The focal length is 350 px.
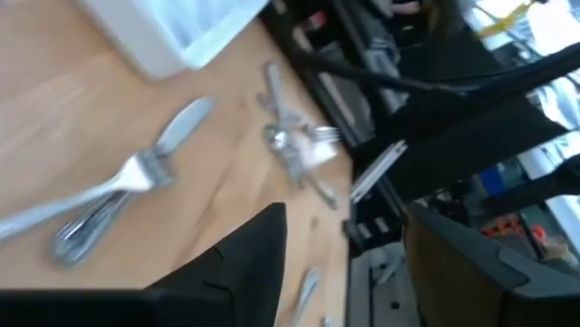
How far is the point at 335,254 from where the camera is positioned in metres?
0.461

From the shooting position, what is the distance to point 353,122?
2.343ft

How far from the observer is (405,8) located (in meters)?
2.830

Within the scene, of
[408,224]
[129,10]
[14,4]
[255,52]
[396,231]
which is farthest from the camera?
[396,231]

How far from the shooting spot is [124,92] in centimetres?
27.5

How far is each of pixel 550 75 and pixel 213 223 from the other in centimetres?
56.3

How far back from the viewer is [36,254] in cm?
18.3

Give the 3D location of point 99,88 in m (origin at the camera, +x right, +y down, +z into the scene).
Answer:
(-0.136, -0.054, 0.256)

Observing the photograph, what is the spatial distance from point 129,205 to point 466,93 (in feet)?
1.769

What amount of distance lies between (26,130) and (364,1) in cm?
95.5

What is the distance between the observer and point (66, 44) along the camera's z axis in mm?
248

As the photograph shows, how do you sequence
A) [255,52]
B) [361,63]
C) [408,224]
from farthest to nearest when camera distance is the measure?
[361,63]
[255,52]
[408,224]

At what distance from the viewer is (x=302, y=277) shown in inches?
14.66

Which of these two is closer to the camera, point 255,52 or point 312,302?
point 312,302

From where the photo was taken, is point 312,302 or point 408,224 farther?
point 312,302

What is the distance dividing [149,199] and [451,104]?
513mm

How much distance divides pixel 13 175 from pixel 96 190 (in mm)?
41

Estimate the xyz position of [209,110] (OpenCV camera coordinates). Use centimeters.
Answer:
(-7.9, -5.2, 35.3)

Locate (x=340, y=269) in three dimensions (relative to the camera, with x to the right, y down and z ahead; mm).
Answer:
(66, 137, 453)

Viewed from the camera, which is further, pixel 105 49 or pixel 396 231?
pixel 396 231

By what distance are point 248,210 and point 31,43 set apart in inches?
8.15

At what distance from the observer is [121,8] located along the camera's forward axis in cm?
26.1

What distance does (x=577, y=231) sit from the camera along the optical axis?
3771 millimetres
